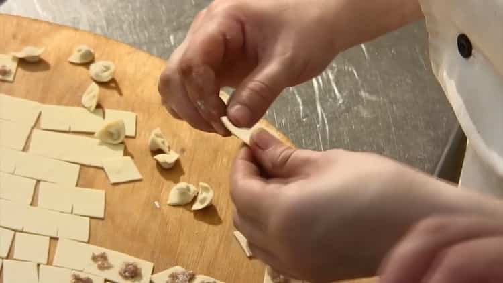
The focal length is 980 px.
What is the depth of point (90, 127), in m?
0.855
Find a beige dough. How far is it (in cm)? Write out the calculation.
Location: (121, 170)
Edge pixels: (103, 165), (141, 175)
Apparent size = √((141 − 103)² + (175 − 165)²) = 39 px
Actual size ≈ 3.3 cm
Depth = focal length × actual size / apparent size = 980 × 3.3 / 39 = 82.9 cm
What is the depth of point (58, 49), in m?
0.902
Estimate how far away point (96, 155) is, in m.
0.841
